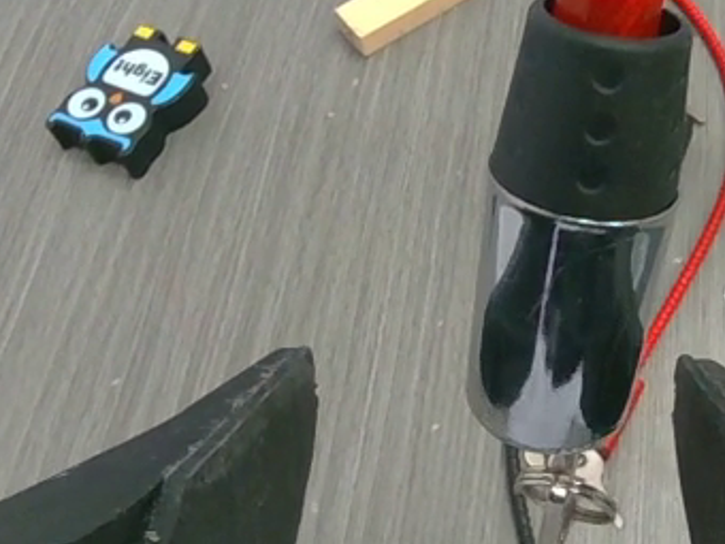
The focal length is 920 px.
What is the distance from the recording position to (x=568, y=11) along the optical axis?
0.340ft

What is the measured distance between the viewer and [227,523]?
10.6 cm

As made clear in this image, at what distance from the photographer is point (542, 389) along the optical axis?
123mm

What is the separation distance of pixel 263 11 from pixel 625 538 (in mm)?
315

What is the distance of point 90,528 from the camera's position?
0.080 metres

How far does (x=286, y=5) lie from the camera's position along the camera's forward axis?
0.482 meters

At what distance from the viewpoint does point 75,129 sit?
17.34 inches

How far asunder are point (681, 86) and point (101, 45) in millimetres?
431

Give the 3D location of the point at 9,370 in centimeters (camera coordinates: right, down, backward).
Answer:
(-14.3, 4.0, -40.6)

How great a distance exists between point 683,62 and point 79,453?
0.328 m

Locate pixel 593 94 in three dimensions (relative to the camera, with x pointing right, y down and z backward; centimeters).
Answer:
(2.6, -2.0, -10.0)

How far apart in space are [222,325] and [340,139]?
0.337ft

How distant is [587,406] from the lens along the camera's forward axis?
125 mm

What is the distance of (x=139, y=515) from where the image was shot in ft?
0.281

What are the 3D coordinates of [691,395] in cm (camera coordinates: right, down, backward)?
(4.8, 1.8, -13.0)

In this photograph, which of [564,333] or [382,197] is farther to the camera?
[382,197]

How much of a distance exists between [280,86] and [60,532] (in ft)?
1.285

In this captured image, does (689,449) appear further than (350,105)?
No

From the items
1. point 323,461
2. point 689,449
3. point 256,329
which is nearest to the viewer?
point 689,449

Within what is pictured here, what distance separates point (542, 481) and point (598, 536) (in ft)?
0.092

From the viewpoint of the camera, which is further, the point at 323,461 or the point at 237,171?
the point at 237,171

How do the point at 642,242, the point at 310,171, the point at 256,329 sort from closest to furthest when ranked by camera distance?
the point at 642,242 → the point at 256,329 → the point at 310,171

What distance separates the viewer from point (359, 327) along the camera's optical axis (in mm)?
384
